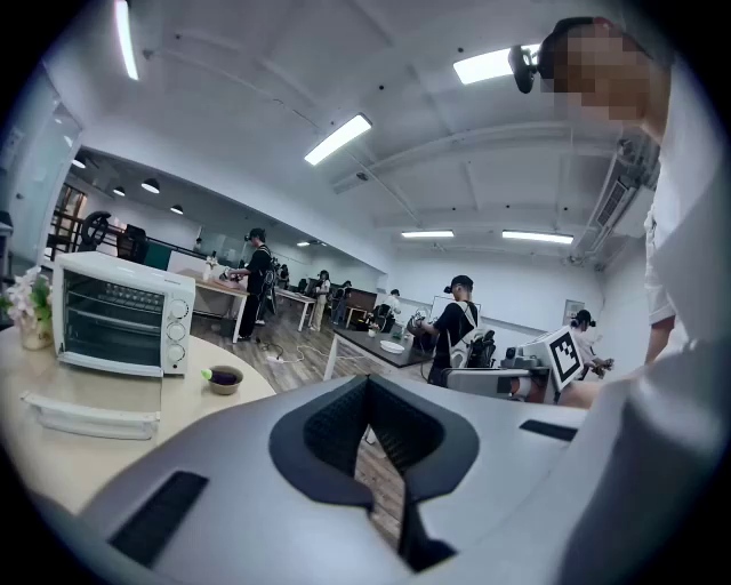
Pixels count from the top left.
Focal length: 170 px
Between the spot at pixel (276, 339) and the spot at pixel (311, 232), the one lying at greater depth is the spot at pixel (311, 232).
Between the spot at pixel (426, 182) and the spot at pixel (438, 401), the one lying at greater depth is the spot at pixel (426, 182).
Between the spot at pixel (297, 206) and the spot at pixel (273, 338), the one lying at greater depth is the spot at pixel (297, 206).
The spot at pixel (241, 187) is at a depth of 7.9 feet.
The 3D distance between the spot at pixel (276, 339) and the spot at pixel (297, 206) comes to 8.7 feet.
